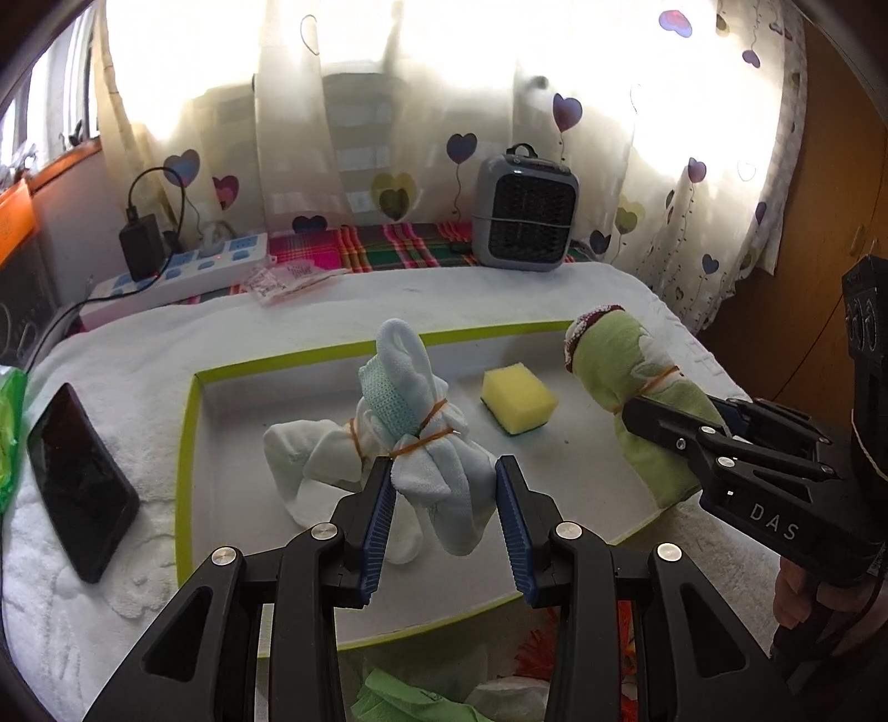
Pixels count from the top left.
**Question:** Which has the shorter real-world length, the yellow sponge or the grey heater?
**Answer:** the yellow sponge

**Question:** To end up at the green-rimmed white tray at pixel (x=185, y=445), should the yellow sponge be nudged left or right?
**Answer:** left

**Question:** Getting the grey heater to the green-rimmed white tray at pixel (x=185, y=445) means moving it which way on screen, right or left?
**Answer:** left

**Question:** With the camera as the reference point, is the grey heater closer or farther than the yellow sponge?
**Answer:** farther

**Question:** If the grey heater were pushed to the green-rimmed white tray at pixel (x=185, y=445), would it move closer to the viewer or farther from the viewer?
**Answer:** closer

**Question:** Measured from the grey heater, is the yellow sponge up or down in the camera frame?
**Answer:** down

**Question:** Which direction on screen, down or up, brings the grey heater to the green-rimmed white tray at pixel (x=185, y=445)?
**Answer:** down

